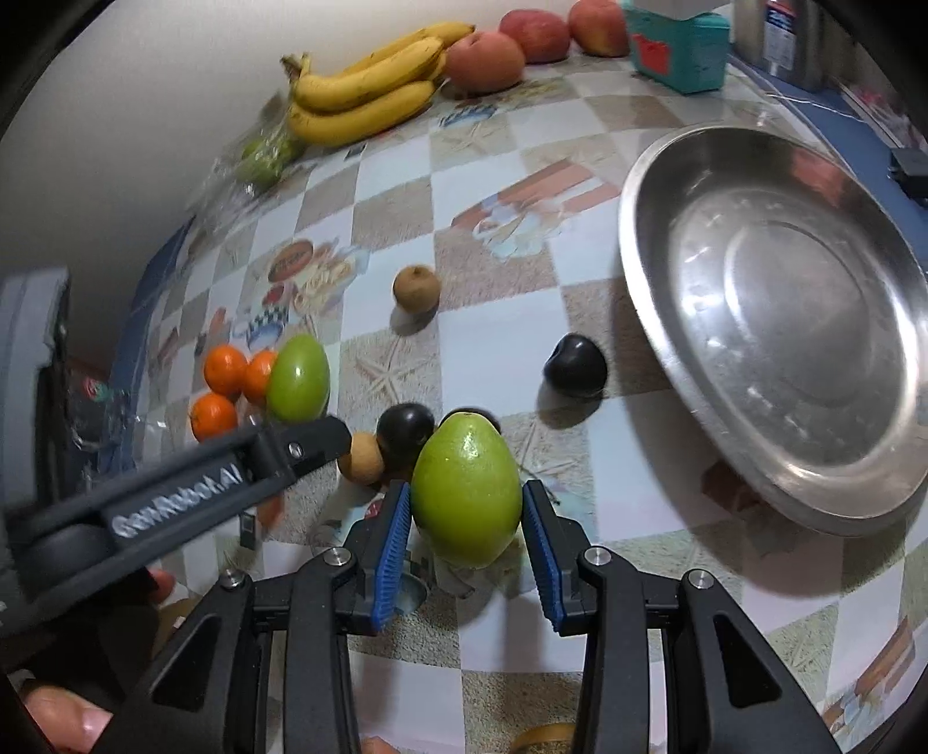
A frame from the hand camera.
the green mango near <465, 488>_width - 1.4 inches
distant one of the green mango near <465, 488>, the steel bowl - The steel bowl
